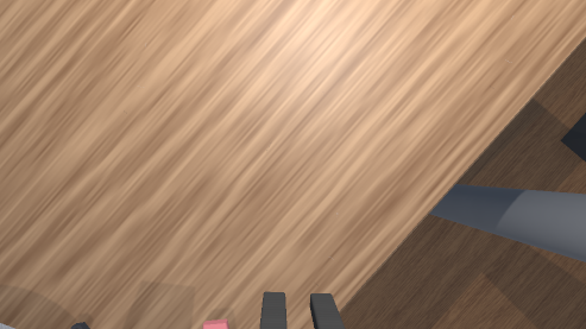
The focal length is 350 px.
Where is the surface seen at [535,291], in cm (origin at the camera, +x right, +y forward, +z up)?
(68.7, 103.5, -36.2)

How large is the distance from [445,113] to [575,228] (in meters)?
0.31

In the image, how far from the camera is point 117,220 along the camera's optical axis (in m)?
0.29

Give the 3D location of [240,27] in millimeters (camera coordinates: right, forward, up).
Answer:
(-44, 290, 113)

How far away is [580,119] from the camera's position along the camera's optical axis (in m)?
1.04

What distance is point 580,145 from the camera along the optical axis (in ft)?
3.26

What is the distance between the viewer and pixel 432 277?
103.5 cm

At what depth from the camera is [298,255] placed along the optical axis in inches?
11.29

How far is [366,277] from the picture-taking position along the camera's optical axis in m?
0.29

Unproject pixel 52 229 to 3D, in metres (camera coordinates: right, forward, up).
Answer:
(-0.201, 0.286, -0.055)

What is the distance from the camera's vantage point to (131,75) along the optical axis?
0.948 feet

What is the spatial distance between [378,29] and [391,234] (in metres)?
0.17

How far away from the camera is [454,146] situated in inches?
11.37

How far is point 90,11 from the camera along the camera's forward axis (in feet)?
0.95

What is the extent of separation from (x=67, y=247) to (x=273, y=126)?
0.20 meters
